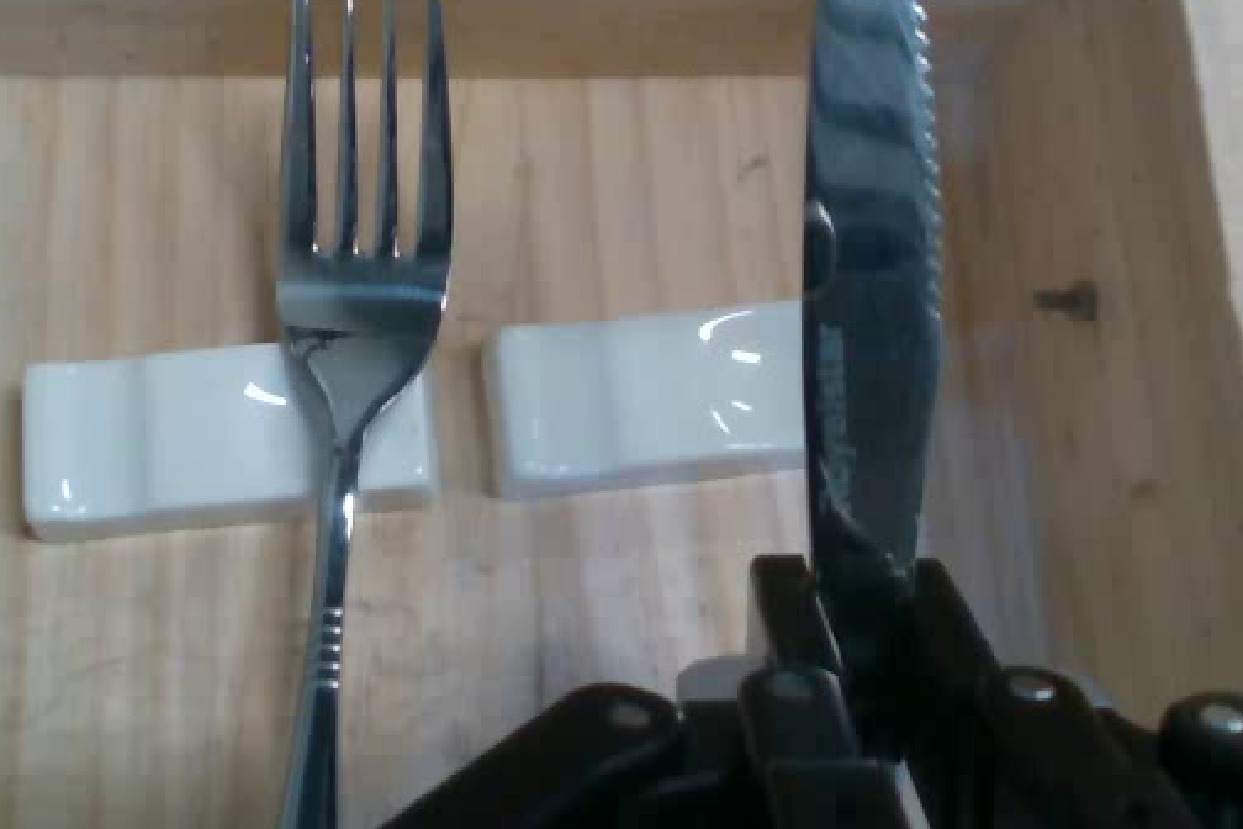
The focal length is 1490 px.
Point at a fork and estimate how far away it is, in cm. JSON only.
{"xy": [358, 312], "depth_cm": 26.9}
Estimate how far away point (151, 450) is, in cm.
27.7
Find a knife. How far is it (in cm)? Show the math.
Location: (871, 228)
Edge pixels: (805, 249), (938, 249)
Size in pixels = 938 − 805 = 133 px
Physical size ≈ 1.4 cm
Distance from the camera = focal length × physical size / size in pixels = 1490 × 1.4 / 133 = 15.7 cm
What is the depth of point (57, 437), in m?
0.276
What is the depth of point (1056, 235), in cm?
28.5
